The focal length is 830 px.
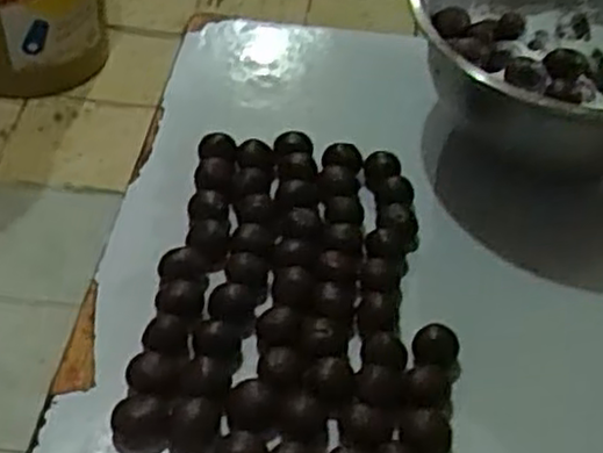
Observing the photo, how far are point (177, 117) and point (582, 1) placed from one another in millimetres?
445

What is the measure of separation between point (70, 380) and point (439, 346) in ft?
0.884

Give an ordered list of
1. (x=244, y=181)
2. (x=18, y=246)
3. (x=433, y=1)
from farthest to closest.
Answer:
(x=18, y=246), (x=433, y=1), (x=244, y=181)

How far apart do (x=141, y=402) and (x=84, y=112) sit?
145.8 cm

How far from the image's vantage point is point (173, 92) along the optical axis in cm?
83.7

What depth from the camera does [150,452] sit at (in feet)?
1.855

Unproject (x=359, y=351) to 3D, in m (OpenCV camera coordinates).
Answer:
(0.043, 0.092, 0.618)

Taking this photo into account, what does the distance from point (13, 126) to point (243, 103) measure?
1171mm

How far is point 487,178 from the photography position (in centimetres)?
78.7

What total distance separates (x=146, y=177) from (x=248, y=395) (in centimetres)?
25.5

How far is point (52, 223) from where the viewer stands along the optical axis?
1.667 metres

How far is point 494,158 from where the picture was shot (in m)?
0.769

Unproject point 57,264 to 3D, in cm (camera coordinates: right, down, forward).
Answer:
(-45.7, 7.0, 159.4)

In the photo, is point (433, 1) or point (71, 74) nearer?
point (433, 1)

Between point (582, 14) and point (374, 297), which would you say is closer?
point (374, 297)

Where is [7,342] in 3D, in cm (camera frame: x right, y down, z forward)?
(-52.6, 20.7, 152.9)

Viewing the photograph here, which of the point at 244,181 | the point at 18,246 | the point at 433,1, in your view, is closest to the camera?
the point at 244,181

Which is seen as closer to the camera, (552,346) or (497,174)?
(552,346)

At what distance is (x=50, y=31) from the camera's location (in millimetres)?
1834

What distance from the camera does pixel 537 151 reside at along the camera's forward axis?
75.3 cm

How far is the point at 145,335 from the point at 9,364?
99.9 centimetres

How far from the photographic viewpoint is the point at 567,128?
2.379ft

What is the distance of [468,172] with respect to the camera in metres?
0.786
